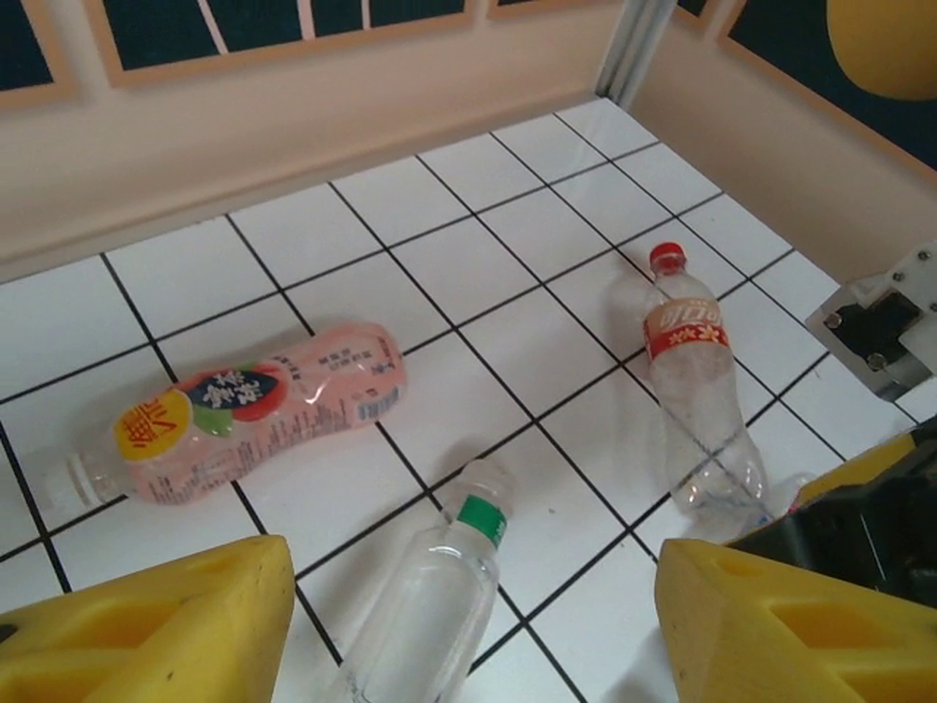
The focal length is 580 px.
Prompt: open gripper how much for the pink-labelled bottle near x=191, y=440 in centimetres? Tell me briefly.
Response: I'd estimate 6.3 centimeters.

